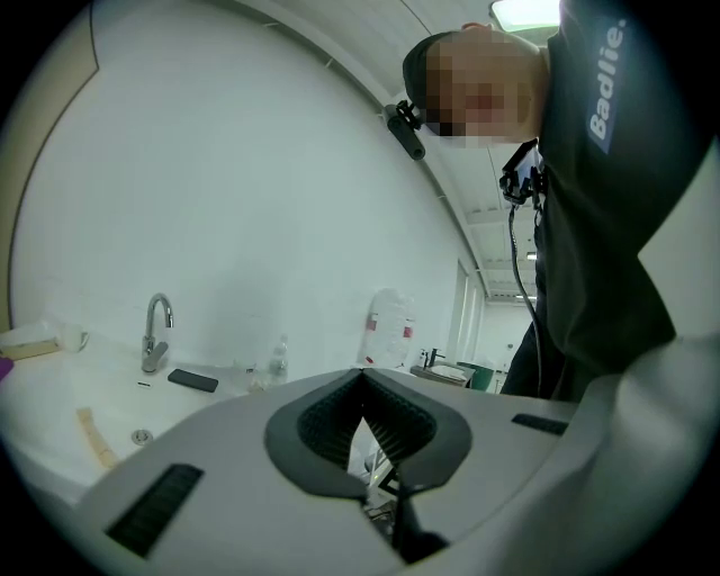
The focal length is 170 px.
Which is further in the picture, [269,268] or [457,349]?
[457,349]

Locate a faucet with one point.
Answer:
(150, 351)

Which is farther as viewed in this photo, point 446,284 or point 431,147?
point 446,284

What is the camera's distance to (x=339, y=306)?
898mm

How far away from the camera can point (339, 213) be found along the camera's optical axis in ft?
2.883

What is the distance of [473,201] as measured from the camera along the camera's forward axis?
2.052 metres

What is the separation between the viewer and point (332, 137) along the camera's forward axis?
2.645 ft

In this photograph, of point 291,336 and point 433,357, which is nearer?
point 291,336

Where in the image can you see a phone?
(194, 381)

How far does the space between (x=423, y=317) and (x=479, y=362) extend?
3437 mm

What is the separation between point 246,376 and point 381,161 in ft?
5.135

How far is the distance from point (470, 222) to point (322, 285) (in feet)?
8.602

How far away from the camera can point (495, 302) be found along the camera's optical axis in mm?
4260

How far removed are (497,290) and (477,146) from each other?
4208mm

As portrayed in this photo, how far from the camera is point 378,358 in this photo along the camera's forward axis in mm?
980

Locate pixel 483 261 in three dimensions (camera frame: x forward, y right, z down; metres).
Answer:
(3.572, 2.979, -0.662)

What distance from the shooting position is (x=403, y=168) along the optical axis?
1357 mm

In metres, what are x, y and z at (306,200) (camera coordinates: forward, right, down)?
(0.738, -0.256, -0.421)

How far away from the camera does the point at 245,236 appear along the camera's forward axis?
56.5 centimetres
